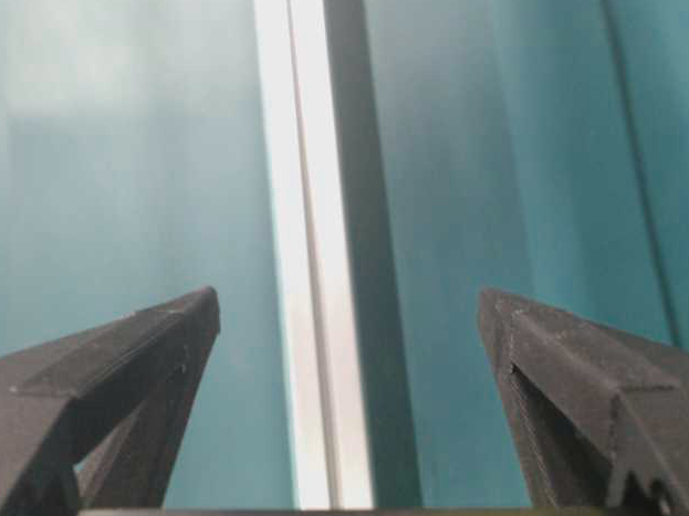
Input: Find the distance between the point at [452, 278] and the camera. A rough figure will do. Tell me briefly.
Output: From the viewpoint of this photo, the point at [452, 278] is 37 cm away.
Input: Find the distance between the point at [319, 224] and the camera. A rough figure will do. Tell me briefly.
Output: From the viewpoint of this photo, the point at [319, 224] is 33 cm away.
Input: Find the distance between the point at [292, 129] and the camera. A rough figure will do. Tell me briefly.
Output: From the viewpoint of this photo, the point at [292, 129] is 34 cm away.
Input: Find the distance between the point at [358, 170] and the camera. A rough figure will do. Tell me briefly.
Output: From the viewpoint of this photo, the point at [358, 170] is 38 cm away.
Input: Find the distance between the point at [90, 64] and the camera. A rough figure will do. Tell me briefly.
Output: From the viewpoint of this photo, the point at [90, 64] is 41 cm away.
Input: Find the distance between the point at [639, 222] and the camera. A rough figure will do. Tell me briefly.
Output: From the viewpoint of this photo, the point at [639, 222] is 36 cm away.
